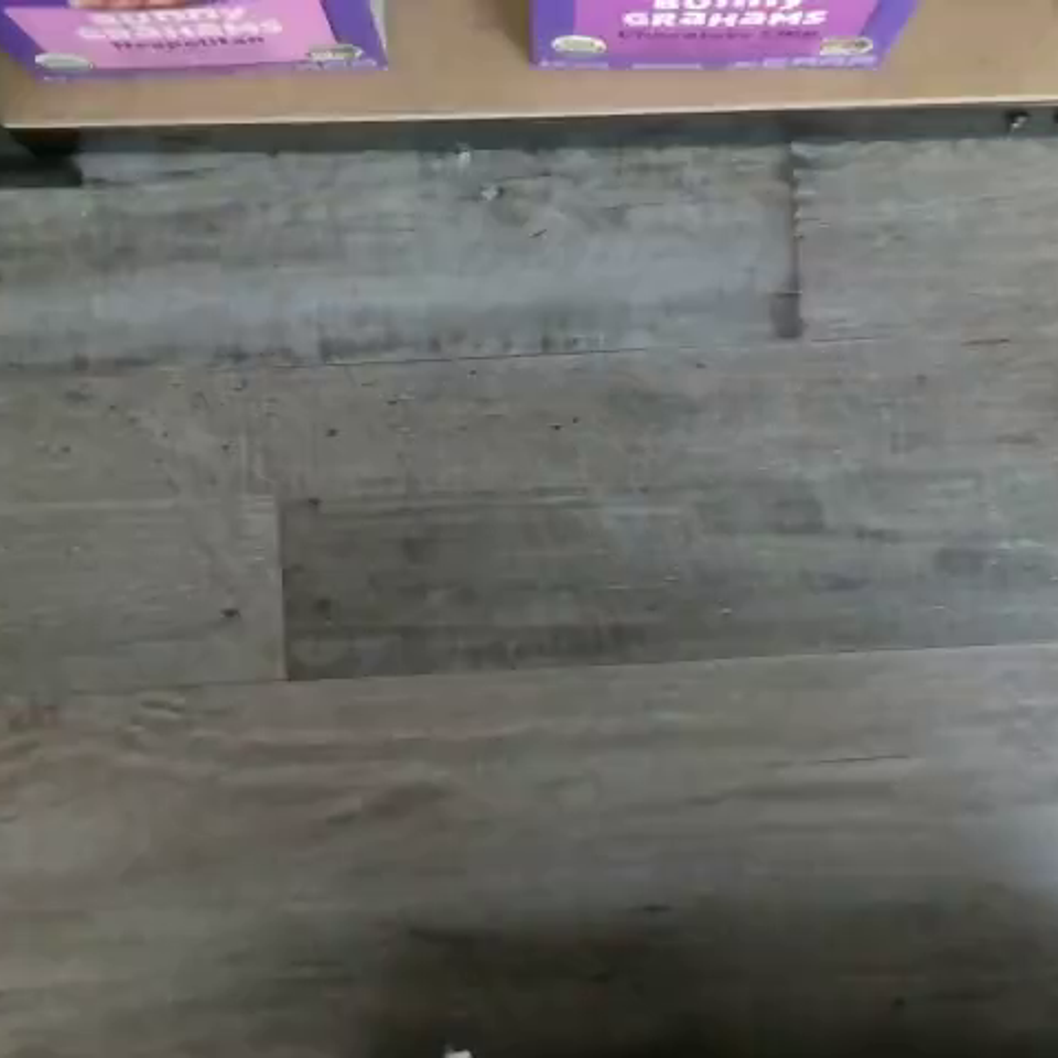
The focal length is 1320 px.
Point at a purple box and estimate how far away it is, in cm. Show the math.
Position in the image: (829, 38)
Opposite edges: (534, 34), (898, 34)
Apparent size = 898 - 534 = 364 px
True size ~ 13.5 cm
Depth = focal length * true size / apparent size = 1320 * 13.5 / 364 = 49.0 cm
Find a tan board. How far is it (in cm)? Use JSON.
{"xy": [457, 49], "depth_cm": 53.2}
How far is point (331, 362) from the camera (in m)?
0.603
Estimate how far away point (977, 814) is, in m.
0.600
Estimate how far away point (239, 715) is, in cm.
60.2
